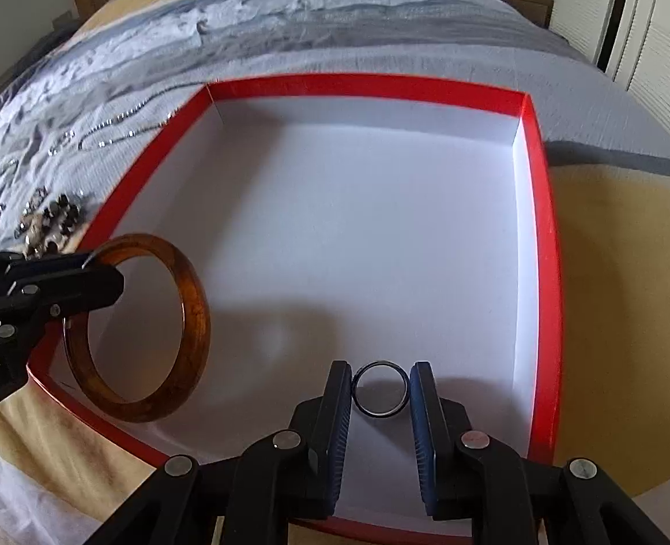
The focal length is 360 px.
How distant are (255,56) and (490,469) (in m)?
0.383

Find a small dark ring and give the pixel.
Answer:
(381, 389)

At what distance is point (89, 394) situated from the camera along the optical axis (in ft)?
0.377

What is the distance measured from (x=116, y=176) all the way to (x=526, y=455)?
29.7cm

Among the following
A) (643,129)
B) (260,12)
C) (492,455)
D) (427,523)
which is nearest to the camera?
(492,455)

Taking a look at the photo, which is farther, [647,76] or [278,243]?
[647,76]

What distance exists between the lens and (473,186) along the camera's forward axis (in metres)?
0.172

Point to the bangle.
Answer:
(194, 304)

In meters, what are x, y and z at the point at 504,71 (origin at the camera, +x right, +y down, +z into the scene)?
(0.142, -0.178, 0.249)

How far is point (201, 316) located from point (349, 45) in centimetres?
30.2

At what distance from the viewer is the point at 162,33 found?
0.555 metres

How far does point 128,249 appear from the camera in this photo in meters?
0.133

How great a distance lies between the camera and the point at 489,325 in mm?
132

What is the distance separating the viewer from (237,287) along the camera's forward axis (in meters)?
0.160

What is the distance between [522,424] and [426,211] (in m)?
0.107

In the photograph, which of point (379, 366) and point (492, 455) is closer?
point (492, 455)

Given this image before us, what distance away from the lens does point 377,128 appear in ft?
0.672

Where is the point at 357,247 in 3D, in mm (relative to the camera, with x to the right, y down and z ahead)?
(10, -11, 162)

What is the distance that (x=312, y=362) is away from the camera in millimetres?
136
